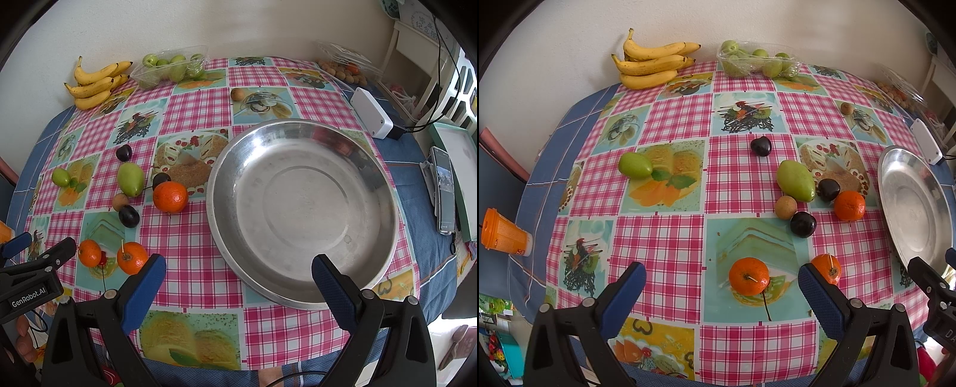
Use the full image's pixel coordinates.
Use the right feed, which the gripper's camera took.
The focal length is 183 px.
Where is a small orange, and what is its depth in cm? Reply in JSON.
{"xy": [749, 276], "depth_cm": 15.1}
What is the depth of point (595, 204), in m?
0.237
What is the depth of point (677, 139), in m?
0.264
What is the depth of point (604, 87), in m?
0.423
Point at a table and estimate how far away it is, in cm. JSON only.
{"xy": [670, 244], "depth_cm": 20.1}
